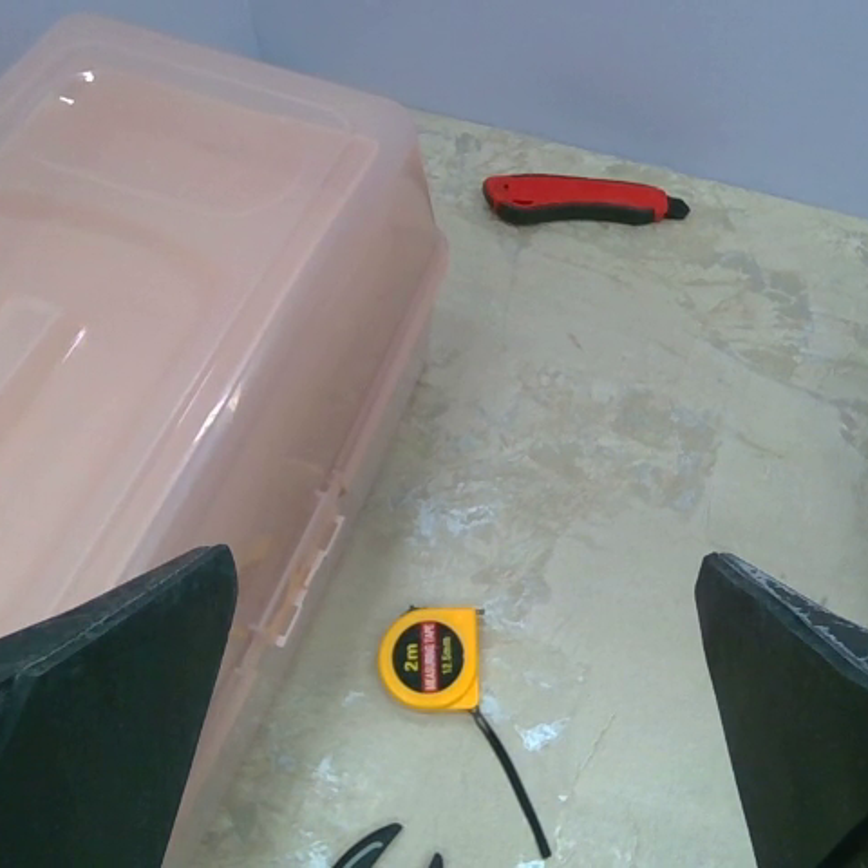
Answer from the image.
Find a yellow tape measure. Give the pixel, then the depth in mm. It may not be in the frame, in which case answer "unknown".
column 431, row 657, 434 mm
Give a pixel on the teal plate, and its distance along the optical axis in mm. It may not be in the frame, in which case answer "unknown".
unknown
